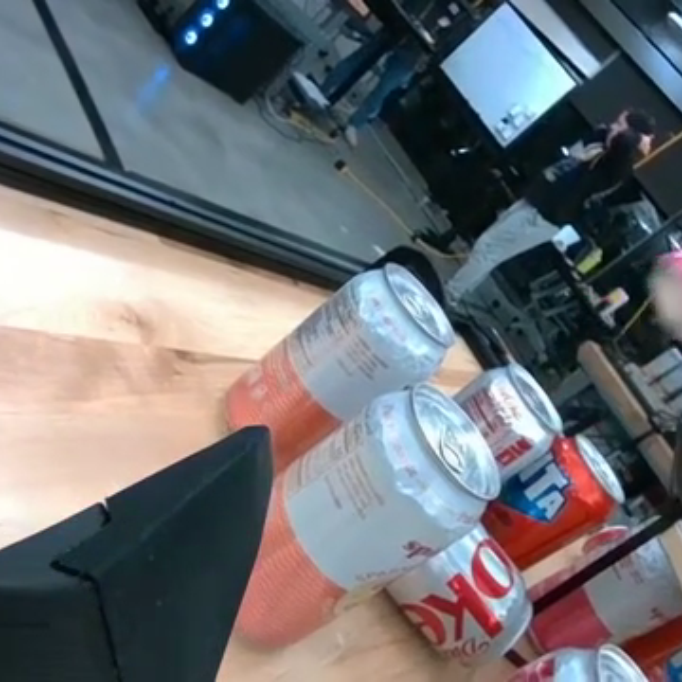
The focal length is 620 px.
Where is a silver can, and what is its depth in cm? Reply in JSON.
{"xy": [461, 595], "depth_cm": 32.9}
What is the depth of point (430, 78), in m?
3.674
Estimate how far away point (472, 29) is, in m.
3.535
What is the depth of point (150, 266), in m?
0.364
